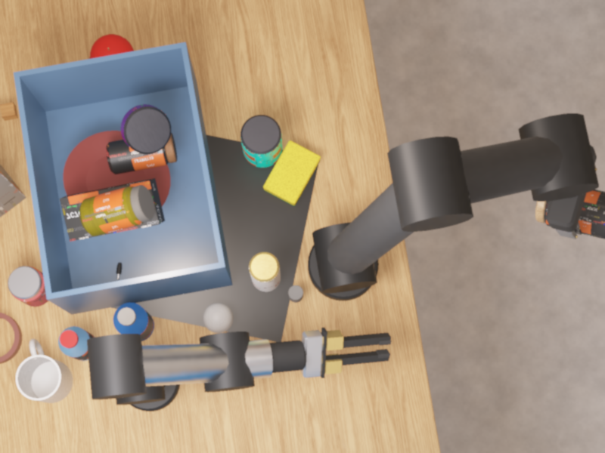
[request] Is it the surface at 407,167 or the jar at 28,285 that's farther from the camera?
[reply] The jar at 28,285
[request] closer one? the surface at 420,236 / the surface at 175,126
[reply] The surface at 175,126
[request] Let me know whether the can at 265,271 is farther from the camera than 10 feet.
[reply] No
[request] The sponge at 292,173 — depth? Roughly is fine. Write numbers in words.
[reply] Seven feet
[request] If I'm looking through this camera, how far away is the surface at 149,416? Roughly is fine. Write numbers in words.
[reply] Seven feet
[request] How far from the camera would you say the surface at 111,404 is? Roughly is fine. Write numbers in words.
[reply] Seven feet
